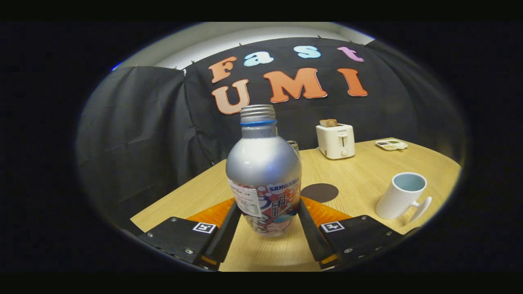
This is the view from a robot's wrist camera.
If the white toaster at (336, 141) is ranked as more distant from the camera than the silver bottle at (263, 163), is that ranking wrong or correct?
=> correct
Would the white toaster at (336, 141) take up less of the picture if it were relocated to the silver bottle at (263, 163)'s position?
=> no
